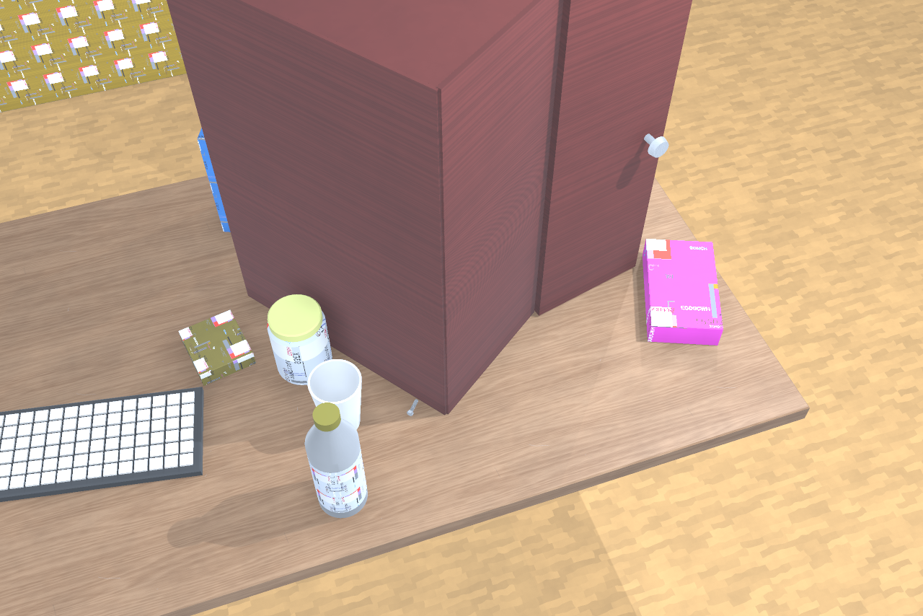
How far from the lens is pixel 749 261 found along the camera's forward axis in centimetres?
233.9

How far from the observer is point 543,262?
4.272 ft

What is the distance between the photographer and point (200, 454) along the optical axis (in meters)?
1.24

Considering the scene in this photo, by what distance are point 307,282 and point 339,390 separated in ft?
0.49

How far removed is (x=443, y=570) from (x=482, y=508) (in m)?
0.70

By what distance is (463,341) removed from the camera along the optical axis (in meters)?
1.21

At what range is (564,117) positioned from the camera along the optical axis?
1.11m

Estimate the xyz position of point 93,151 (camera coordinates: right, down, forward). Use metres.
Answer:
(-0.983, -0.417, 2.582)

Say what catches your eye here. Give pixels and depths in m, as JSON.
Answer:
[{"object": "box", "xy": [681, 292], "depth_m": 1.373}]

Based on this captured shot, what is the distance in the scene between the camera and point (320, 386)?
124.5cm

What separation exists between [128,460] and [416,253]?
0.48m

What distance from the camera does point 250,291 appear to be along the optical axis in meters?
1.40

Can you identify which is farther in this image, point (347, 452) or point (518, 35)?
point (347, 452)

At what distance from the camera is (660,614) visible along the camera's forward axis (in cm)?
179.9

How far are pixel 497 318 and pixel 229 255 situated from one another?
1.482 feet

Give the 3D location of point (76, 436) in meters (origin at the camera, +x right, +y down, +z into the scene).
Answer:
(-0.500, 0.167, 1.255)

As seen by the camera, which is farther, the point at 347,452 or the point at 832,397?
the point at 832,397

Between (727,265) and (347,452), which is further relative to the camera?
(727,265)
